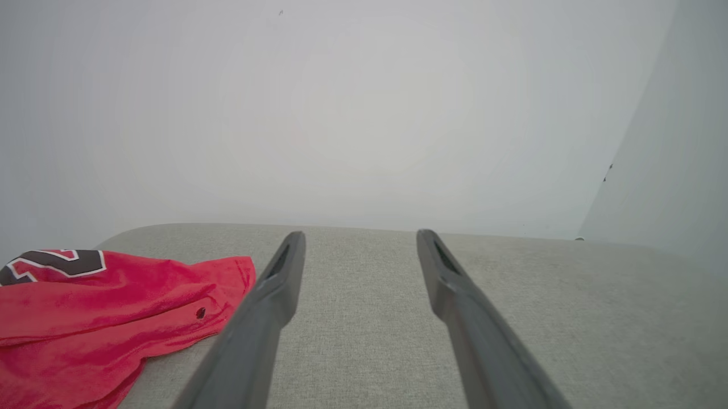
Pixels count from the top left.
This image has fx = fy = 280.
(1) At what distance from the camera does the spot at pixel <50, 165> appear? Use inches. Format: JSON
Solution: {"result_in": 20}
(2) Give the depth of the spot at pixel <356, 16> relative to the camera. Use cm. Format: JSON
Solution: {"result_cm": 48}
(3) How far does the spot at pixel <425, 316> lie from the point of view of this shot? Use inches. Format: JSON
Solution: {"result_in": 11}
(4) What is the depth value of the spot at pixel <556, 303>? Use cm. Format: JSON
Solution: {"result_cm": 33}
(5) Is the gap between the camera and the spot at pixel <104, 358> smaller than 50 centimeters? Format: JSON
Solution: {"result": true}
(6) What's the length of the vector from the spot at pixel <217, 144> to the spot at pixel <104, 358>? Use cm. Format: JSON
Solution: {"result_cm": 41}
